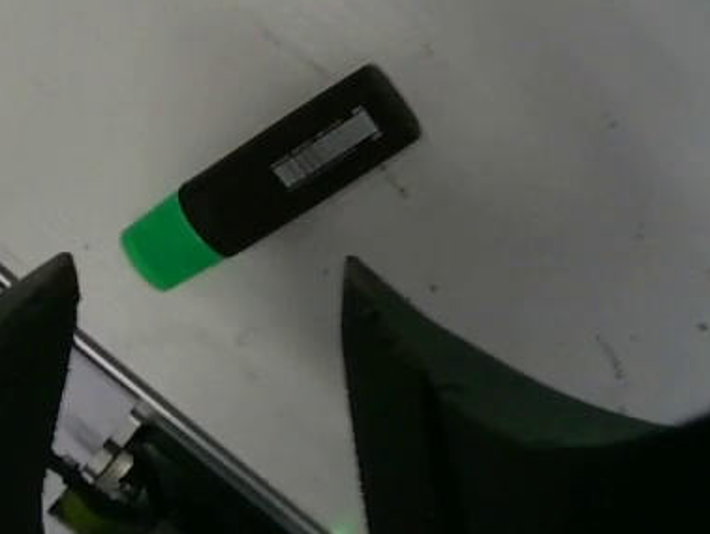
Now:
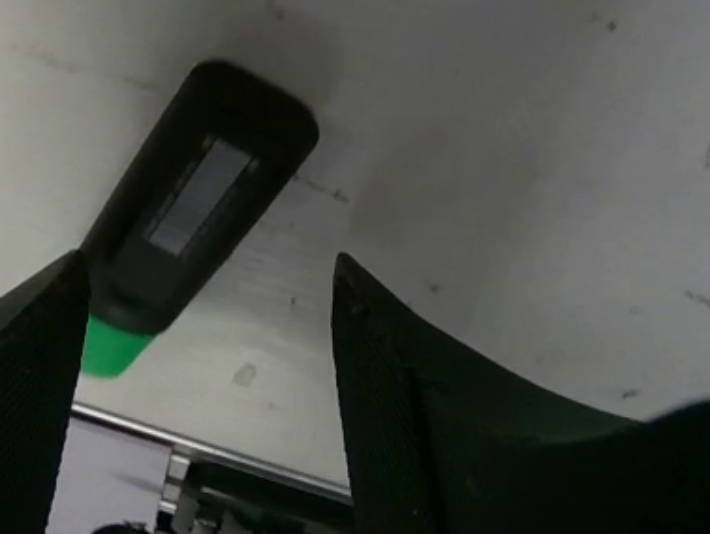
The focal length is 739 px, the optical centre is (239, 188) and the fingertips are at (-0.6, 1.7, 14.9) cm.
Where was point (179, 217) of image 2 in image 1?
[306, 158]
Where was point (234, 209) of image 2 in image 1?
[346, 163]
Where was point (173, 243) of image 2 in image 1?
[290, 177]
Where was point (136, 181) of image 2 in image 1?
[275, 133]
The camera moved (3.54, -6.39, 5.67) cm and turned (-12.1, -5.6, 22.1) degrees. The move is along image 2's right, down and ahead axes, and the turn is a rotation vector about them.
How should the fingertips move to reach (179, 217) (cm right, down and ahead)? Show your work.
In image 1: (306, 158)
Lens distortion: small
Without the rotation = (306, 158) rotated by (12.1, 5.6, -22.1) degrees = (334, -38)
Parallax in y = -38 - 217 = -255 px
Pixels from centre = -38 - 188 = -226 px
Depth = (focal length * move down - pixels from centre * move ahead) / parallax = (739 * (-6.39) - (-226) * 5.67) / (-255) = (-4722.21 - (-1281.42)) / (-255) = -3440.79 / (-255) = 13.5 cm
Right of the camera = (x - centre x) * depth / focal length = (179 - 239) * 13.5 / 739 = -1.1 cm
Down from the camera = (y - centre y) * depth / focal length = (217 - 188) * 13.5 / 739 = 0.5 cm
From the fingertips = (right, down, depth) - fingertips = (-1.1, 0.5, 13.5) - (-0.6, 1.7, 14.9) = (-0.5, -1.2, -1.4) cm
Would closing now pinch that exact spot? no
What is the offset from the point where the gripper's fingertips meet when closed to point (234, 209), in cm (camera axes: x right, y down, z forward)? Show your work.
In image 1: (346, 163)
Lens distortion: small
Without the rotation = (346, 163) rotated by (12.1, 5.6, -22.1) degrees = (375, -50)
Parallax in y = -50 - 209 = -259 px
Pixels from centre = -50 - 188 = -238 px
Depth = (focal length * move down - pixels from centre * move ahead) / parallax = (739 * (-6.39) - (-238) * 5.67) / (-259) = (-4722.21 - (-1349.46)) / (-259) = -3372.75 / (-259) = 13.0 cm
Right of the camera = (x - centre x) * depth / focal length = (234 - 239) * 13.0 / 739 = -0.1 cm
Down from the camera = (y - centre y) * depth / focal length = (209 - 188) * 13.0 / 739 = 0.4 cm
From the fingertips = (right, down, depth) - fingertips = (-0.1, 0.4, 13.0) - (-0.6, 1.7, 14.9) = (0.5, -1.3, -1.9) cm
Would closing now pinch that exact spot? no
